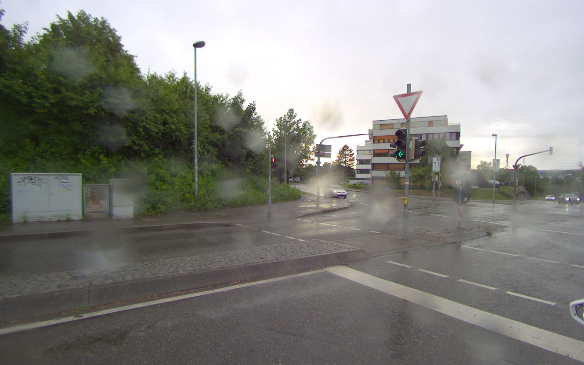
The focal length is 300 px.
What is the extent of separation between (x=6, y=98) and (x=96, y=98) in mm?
2883

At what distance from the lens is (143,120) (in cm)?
1472

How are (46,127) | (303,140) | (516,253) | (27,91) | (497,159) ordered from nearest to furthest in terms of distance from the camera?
1. (516,253)
2. (27,91)
3. (46,127)
4. (497,159)
5. (303,140)

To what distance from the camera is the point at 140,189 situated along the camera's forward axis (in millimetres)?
13552

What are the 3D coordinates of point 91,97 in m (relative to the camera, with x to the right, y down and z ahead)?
(-8.75, -3.62, 12.92)

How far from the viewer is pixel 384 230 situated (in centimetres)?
961

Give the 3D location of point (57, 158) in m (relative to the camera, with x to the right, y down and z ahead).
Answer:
(-10.31, -1.10, 13.07)

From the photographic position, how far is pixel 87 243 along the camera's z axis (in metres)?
10.5

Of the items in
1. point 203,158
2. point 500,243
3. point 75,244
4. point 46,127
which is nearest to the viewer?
point 500,243

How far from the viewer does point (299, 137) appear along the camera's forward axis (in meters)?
48.1

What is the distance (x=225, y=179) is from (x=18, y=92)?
10254 mm

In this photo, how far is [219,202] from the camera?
16386 millimetres

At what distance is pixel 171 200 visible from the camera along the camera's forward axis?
1362cm

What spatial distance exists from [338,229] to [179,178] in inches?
378

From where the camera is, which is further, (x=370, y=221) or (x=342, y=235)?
(x=370, y=221)

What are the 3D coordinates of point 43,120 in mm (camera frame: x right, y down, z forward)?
(-10578, -2588, 12622)

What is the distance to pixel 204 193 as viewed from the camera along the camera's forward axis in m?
15.6

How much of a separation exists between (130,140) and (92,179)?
4471 mm

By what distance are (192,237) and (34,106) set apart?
8163 millimetres

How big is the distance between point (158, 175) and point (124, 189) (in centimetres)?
382

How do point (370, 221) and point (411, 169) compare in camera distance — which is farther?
point (411, 169)

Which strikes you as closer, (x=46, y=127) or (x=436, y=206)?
(x=436, y=206)

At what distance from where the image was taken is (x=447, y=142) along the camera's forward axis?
65493mm
